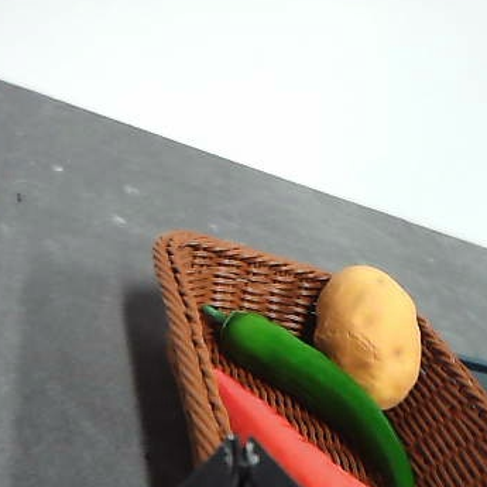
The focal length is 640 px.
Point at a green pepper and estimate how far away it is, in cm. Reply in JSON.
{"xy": [253, 342], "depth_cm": 35.7}
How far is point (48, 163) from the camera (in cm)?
54.5
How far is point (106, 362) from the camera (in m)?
0.35
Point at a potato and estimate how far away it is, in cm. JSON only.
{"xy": [366, 329], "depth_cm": 36.4}
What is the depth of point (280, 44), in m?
0.71
